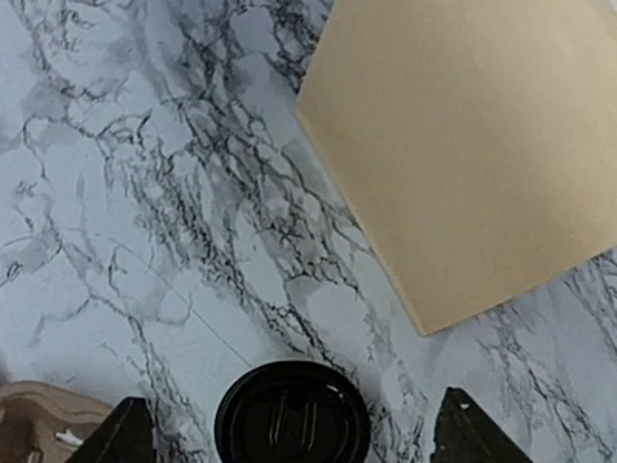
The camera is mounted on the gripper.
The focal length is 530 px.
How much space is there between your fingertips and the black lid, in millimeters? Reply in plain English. I estimate 235 mm.
